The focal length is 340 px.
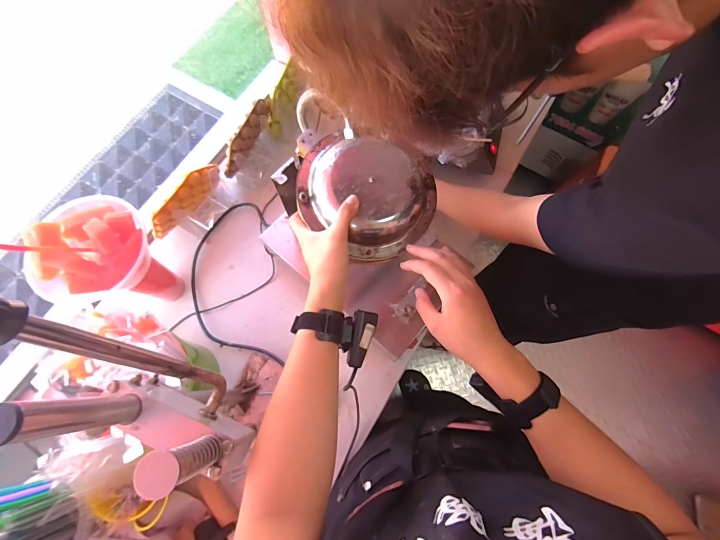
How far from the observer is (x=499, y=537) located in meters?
0.257

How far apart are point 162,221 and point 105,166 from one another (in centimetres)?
180.7

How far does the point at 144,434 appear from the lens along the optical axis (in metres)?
0.308

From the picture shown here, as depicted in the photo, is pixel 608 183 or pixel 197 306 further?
pixel 197 306

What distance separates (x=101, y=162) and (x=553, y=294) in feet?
7.761

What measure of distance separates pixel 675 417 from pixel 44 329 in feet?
6.091

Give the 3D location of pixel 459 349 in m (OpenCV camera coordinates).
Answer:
(0.110, 0.087, 0.373)

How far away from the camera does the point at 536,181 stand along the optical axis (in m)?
1.573

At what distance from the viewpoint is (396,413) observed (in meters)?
1.340

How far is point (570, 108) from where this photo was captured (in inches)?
51.35

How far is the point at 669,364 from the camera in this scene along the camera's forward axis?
1359mm

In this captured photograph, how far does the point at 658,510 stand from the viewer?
1.007 feet

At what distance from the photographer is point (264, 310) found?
0.687 meters

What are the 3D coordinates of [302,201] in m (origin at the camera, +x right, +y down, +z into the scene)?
(-0.077, -0.092, 0.450)

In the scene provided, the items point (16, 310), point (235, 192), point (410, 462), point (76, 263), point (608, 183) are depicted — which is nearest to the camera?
point (16, 310)

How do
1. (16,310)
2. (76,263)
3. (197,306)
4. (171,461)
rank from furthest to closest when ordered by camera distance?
(197,306), (76,263), (171,461), (16,310)

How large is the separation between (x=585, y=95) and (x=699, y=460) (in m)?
1.402

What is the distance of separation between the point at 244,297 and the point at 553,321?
2.210 feet

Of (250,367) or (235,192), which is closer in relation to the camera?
(250,367)

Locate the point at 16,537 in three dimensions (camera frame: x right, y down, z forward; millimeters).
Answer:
(-394, 306, 388)

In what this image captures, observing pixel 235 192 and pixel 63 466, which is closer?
pixel 63 466

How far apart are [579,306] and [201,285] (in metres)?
0.777

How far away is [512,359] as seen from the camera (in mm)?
362
